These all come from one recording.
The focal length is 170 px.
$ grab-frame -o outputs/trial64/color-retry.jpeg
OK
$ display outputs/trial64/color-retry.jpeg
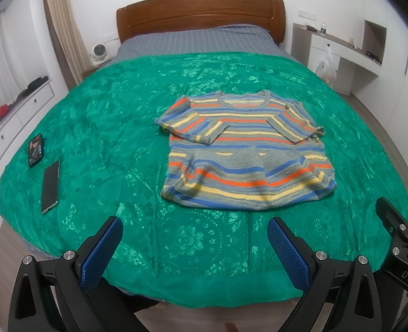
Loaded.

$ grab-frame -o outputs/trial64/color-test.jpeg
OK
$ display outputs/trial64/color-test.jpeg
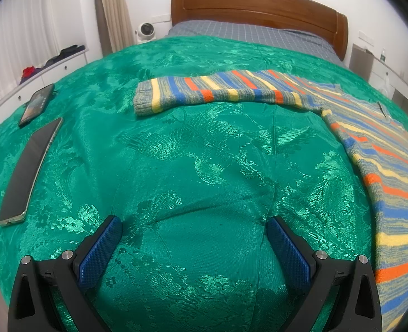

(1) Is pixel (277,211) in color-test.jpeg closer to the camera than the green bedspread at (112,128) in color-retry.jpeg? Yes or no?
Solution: Yes.
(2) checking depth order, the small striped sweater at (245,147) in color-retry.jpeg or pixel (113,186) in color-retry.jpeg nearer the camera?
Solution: Pixel (113,186) in color-retry.jpeg.
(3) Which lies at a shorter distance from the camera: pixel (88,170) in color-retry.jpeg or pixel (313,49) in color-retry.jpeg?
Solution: Pixel (88,170) in color-retry.jpeg.
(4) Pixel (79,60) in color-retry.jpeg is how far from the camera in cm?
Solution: 146.3 cm.
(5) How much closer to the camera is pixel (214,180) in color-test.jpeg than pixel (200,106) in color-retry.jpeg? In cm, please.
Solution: 37.1 cm.
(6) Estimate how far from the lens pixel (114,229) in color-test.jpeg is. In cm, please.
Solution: 7.9 cm.
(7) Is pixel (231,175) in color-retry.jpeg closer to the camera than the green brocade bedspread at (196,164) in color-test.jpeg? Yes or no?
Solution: No.
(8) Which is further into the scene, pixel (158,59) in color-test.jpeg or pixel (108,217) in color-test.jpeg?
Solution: Pixel (158,59) in color-test.jpeg.
